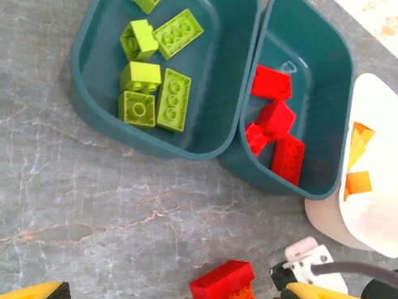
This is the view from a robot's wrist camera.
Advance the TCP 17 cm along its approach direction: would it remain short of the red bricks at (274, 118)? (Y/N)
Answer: Y
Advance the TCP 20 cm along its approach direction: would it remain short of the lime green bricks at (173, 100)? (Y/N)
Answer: Y
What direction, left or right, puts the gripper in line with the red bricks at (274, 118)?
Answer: right
